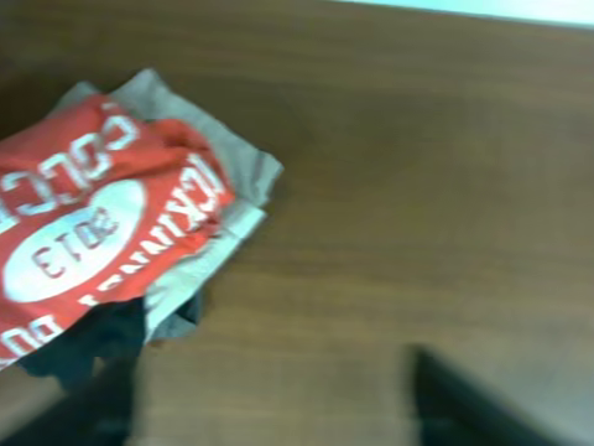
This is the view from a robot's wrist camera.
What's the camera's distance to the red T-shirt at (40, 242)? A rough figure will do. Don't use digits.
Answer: thirty centimetres
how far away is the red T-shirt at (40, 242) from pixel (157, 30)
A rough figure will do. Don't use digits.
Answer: forty-one centimetres
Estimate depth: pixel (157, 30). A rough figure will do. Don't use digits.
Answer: fifty-eight centimetres
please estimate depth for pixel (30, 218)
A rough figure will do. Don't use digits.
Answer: thirty-one centimetres
